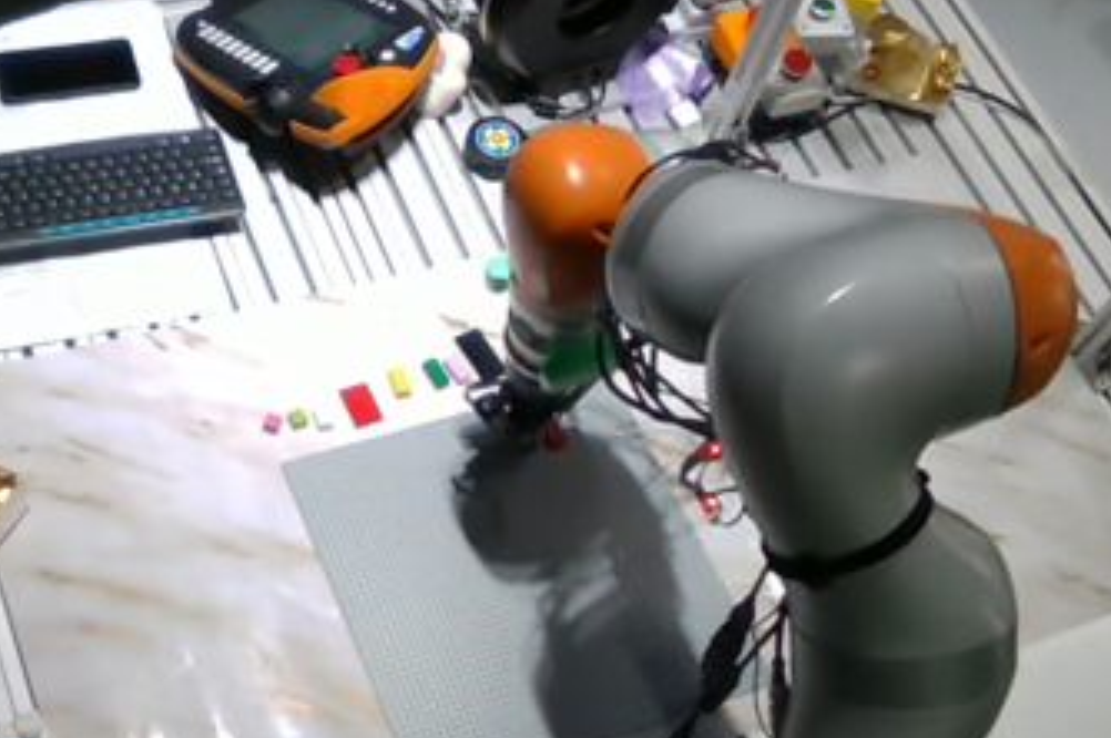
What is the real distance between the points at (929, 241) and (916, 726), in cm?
28.6
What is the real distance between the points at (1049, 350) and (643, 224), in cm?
28.7
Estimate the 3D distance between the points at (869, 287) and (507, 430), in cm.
68.6
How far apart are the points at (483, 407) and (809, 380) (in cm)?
66.0
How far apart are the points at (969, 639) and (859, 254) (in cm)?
23.7
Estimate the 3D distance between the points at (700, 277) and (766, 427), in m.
0.182
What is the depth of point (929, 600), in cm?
87.7
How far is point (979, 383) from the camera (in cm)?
83.6
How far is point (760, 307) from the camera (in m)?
0.842
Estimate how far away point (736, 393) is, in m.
0.848
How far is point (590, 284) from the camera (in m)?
1.207
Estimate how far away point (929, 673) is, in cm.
89.4
